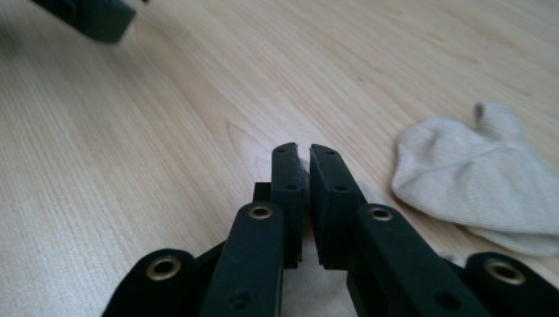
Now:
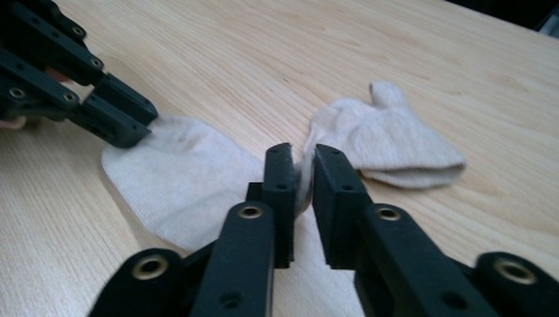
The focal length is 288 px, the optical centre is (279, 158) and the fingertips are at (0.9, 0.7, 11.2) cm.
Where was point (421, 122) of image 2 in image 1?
[548, 168]
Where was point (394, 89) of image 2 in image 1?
[509, 114]
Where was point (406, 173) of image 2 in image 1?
[528, 238]
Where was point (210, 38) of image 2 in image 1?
[268, 12]
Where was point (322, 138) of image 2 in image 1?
[415, 170]
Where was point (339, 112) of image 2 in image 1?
[435, 137]
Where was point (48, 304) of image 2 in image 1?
out of view
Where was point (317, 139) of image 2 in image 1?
[407, 171]
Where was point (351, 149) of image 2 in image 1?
[462, 199]
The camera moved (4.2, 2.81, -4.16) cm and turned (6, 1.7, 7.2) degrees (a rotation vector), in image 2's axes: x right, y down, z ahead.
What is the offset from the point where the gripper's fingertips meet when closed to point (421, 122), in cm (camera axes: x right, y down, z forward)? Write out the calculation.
Same point in image 1: (548, 168)
Lens distortion: small
With the camera's turn undone = (548, 168) rotated by (-6, -1.7, -7.2) degrees = (534, 165)
Disparity in x = 534 - 421 = 113 px
Pixels from centre = 534 - 279 = 255 px
Depth = (focal length * move right - pixels from centre * move ahead) / disparity = (288 * 4.2 - 255 * (-4.16)) / 113 = (1209.6 - (-1060.8)) / 113 = 2270.4 / 113 = 20.1 cm
Right of the camera = (x - centre x) * depth / focal length = (421 - 279) * 20.1 / 288 = 9.9 cm
Down from the camera = (y - centre y) * depth / focal length = (122 - 158) * 20.1 / 288 = -2.5 cm
Offset = (right, down, depth) - fingertips = (9.9, -2.5, 20.1) - (0.9, 0.7, 11.2) = (9.0, -3.2, 8.9) cm
Between the fingers? no
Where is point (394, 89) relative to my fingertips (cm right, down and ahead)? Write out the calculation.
Same point in image 1: (509, 114)
Lens distortion: small
With the camera's turn undone = (509, 114) rotated by (-6, -1.7, -7.2) degrees = (487, 118)
Disparity in x = 487 - 394 = 93 px
Pixels from centre = 487 - 279 = 208 px
Depth = (focal length * move right - pixels from centre * move ahead) / disparity = (288 * 4.2 - 208 * (-4.16)) / 93 = (1209.6 - (-865.28)) / 93 = 2074.88 / 93 = 22.3 cm
Right of the camera: about 9.1 cm
Down from the camera: about -5.4 cm
Offset = (right, down, depth) - fingertips = (9.1, -5.4, 22.3) - (0.9, 0.7, 11.2) = (8.2, -6.1, 11.1) cm
Between the fingers? no
